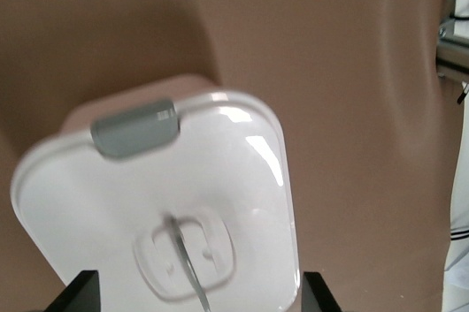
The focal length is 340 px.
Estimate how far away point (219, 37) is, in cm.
39.6
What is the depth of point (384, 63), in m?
0.471
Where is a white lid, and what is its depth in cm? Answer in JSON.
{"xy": [98, 212], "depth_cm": 29.3}
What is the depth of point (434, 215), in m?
0.685
